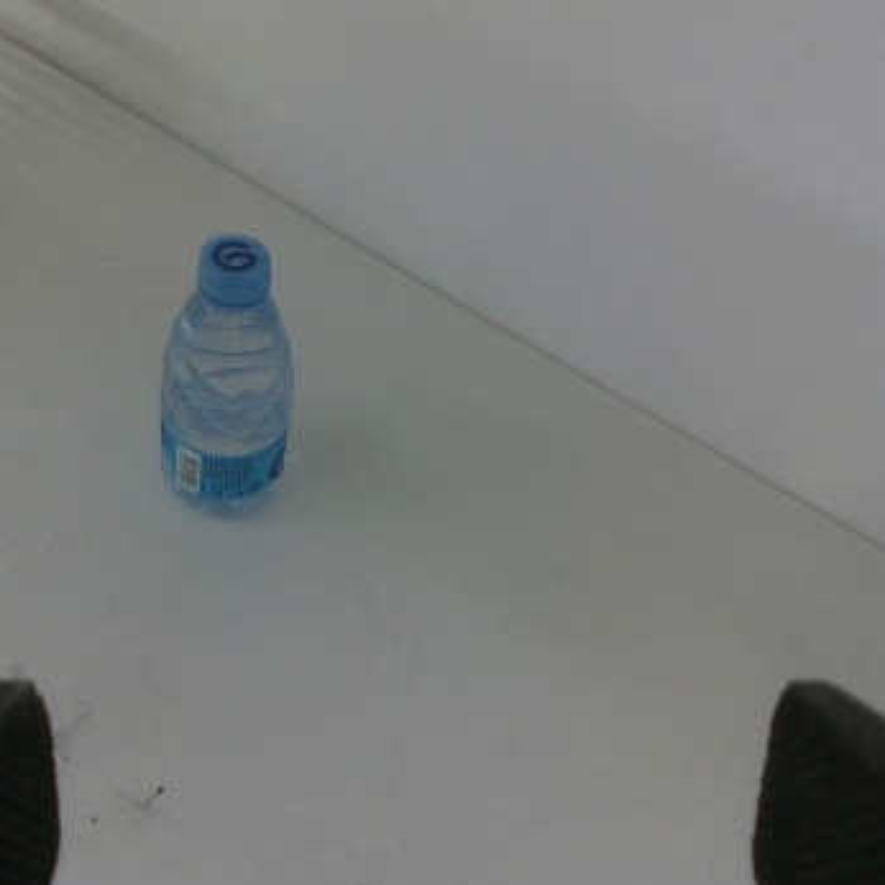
<question>How distant is the bottle at (228,367) from the gripper fingertips?
(A) 41.8 cm
(B) 153.5 cm
(C) 80.1 cm
(D) 21.8 cm</question>
<answer>(A) 41.8 cm</answer>
